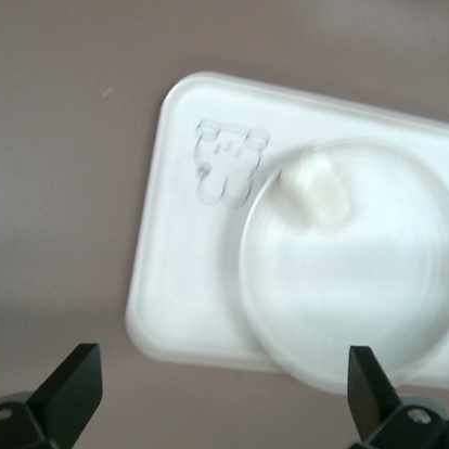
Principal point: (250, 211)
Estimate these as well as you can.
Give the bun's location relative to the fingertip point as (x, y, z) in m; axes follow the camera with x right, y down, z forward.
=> (0.056, -0.078, 0.138)
